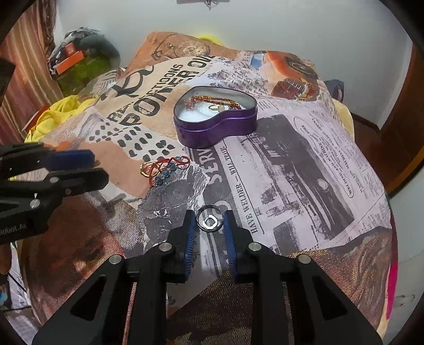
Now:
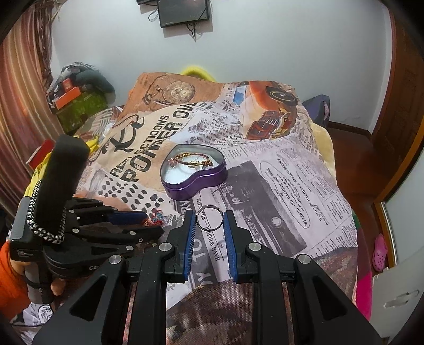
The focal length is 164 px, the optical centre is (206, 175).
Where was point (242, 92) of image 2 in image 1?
[260, 59]
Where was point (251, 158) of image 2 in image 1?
[283, 112]
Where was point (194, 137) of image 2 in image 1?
[214, 84]
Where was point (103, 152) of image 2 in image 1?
[102, 98]
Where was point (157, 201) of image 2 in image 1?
[165, 148]
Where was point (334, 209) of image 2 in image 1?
[370, 183]
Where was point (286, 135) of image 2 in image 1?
[313, 100]
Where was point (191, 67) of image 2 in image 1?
[204, 35]
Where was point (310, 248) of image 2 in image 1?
[357, 222]
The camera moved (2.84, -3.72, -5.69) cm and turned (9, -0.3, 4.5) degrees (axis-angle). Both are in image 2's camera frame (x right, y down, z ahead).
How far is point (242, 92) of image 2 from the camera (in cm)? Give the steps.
In image 1: (260, 59)
Lens distortion: too large to triangulate
Depth by eye ≈ 63.1 cm
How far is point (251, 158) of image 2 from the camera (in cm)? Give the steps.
In image 1: (283, 112)
Lens distortion: too large to triangulate
Depth by eye ≈ 27.8 cm
